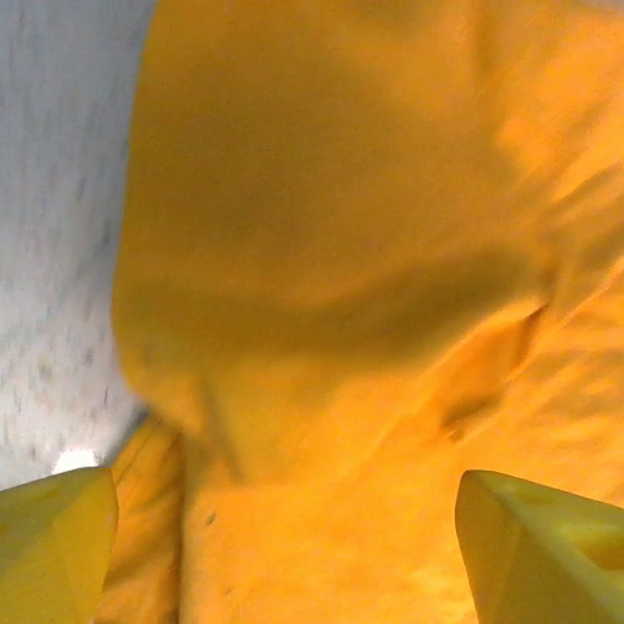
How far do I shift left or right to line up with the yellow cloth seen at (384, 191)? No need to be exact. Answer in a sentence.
Lining my fingers up with the yellow cloth seen at (384, 191) takes a sideways move of 0.03 meters to the right.
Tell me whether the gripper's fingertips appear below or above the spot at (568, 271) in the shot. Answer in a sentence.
In the shot, the gripper's fingertips are below the spot at (568, 271).
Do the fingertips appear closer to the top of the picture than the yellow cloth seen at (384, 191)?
No.
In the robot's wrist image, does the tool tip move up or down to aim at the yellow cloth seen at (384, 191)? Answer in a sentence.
Per the wrist feed, pointing the jaws at the yellow cloth seen at (384, 191) needs a move up.
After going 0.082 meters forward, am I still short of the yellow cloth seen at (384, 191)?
yes
